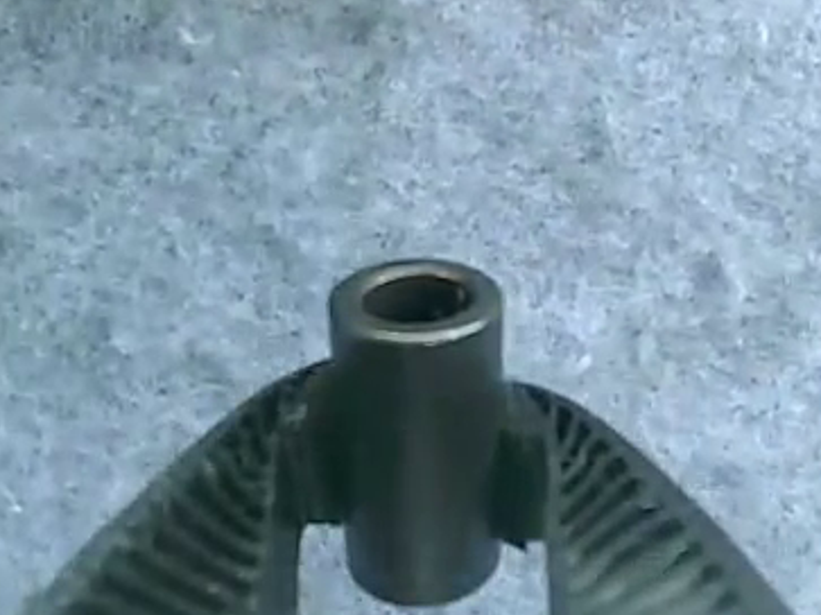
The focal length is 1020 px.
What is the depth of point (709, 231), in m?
0.165
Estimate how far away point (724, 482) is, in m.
0.155
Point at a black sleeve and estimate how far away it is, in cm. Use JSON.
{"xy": [417, 347], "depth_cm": 10.2}
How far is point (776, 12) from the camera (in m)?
0.174
